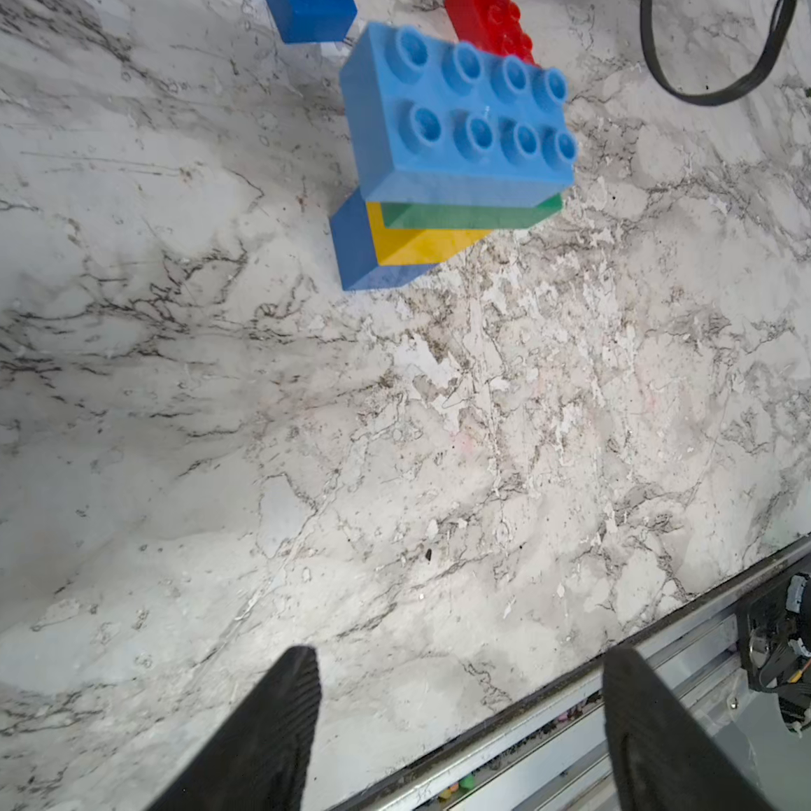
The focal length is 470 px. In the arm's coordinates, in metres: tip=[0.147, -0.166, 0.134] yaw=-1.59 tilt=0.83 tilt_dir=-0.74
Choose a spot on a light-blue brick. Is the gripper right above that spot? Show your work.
Light-blue brick: at (457, 127)
Where the gripper would land: (282, 559)
Offset right in the picture ≈ 0.006 m
Offset up in the picture ≈ 0.116 m
Picture right, in the arm's axes = (cos(yaw), sin(yaw)) = (cos(-1.59), sin(-1.59)) = (-0.019, -1.000)
Picture up, in the arm's axes = (-sin(yaw), cos(yaw)) = (1.000, -0.019)
Move = offset right × picture right + offset up × picture up = 0.006 × (-0.019, -1.000) + 0.116 × (1.000, -0.019) = (0.116, -0.008) m
Goal = tip + move = (0.147, -0.166) + (0.116, -0.008) = (0.263, -0.174) m
Distance to move = √(0.116² + (-0.008)²) = 0.116 m
Lined up (within 0.02 m)? 0.116 ≥ 0.02, so no
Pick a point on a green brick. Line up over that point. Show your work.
Green brick: at (406, 217)
Where the gripper would land: (282, 559)
Offset right in the picture ≈ 0.008 m
Offset up in the picture ≈ 0.106 m
Picture right, in the arm's axes = (cos(yaw), sin(yaw)) = (cos(-1.59), sin(-1.59)) = (-0.019, -1.000)
Picture up, in the arm's axes = (-sin(yaw), cos(yaw)) = (1.000, -0.019)
Move = offset right × picture right + offset up × picture up = 0.008 × (-0.019, -1.000) + 0.106 × (1.000, -0.019) = (0.106, -0.010) m
Goal = tip + move = (0.147, -0.166) + (0.106, -0.010) = (0.253, -0.176) m
Distance to move = √(0.106² + (-0.010)²) = 0.106 m
Lined up to begin with (within 0.02 m)? 0.106 ≥ 0.02, so no
